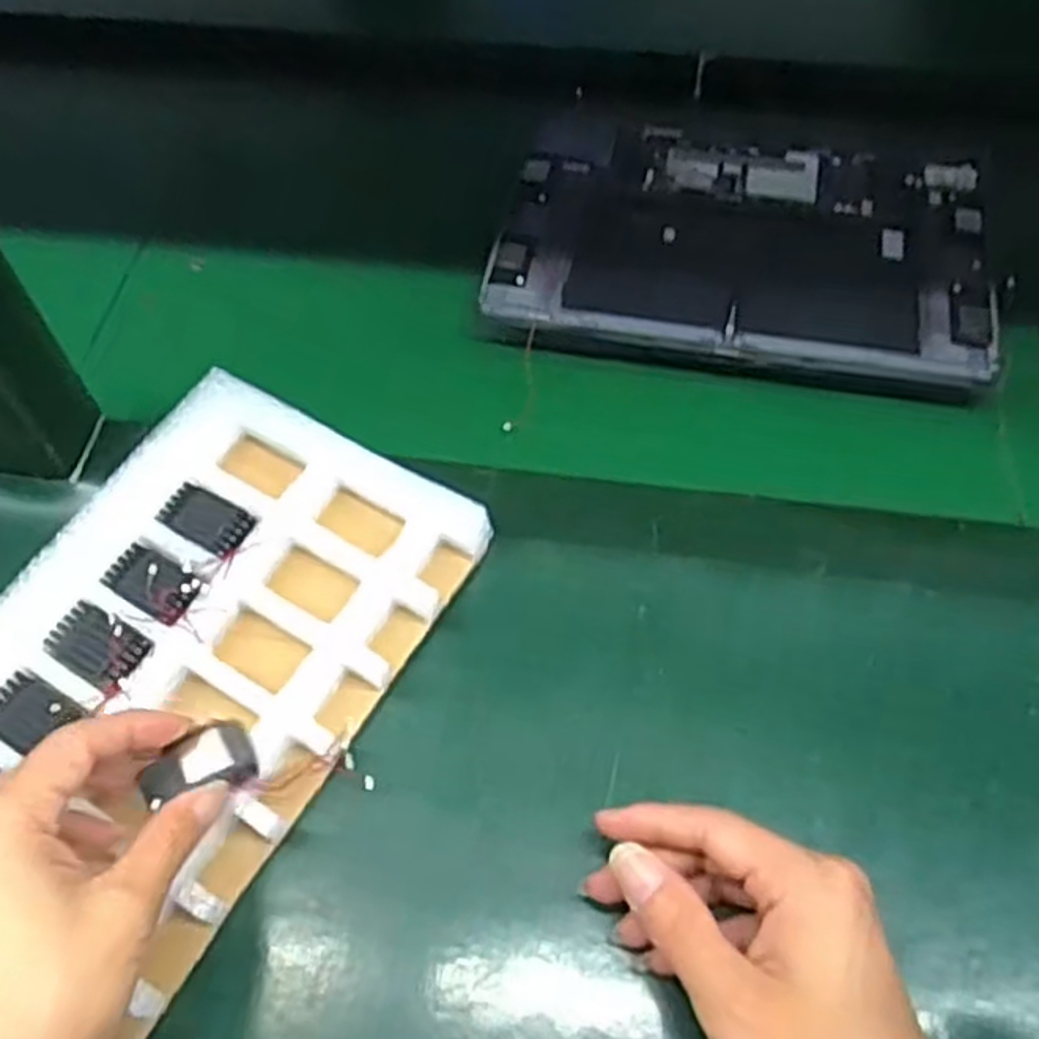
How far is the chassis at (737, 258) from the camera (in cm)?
50.3
